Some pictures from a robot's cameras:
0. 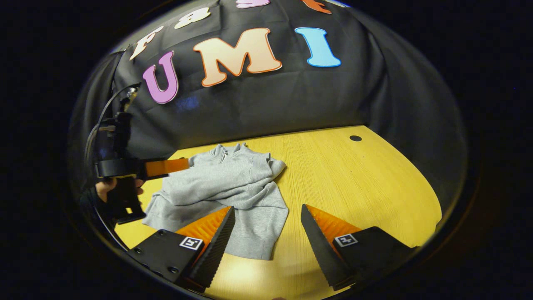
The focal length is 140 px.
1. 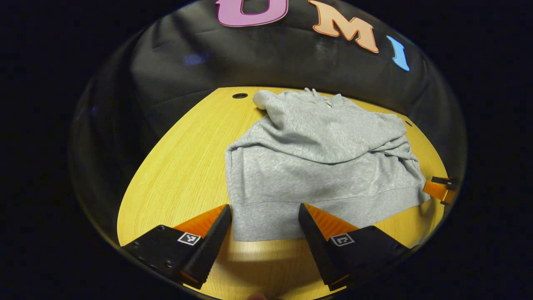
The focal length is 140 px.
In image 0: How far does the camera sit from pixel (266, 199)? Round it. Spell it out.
Thirty centimetres
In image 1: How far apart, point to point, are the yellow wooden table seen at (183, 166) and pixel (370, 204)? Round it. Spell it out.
Thirty-one centimetres
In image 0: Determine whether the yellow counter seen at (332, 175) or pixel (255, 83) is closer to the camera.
The yellow counter seen at (332, 175)
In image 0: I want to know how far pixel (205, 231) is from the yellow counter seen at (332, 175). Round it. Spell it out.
Thirty-five centimetres
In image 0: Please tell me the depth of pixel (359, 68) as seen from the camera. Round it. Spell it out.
Forty-two centimetres
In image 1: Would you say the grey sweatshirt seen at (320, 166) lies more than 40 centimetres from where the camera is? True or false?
False
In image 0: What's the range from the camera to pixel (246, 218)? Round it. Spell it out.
Twenty-six centimetres
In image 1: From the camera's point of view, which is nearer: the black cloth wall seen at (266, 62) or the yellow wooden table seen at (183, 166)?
The yellow wooden table
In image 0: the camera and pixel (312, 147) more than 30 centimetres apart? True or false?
True
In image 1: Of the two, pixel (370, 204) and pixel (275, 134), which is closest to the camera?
Pixel (370, 204)
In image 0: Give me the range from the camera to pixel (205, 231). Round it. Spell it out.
Nine centimetres
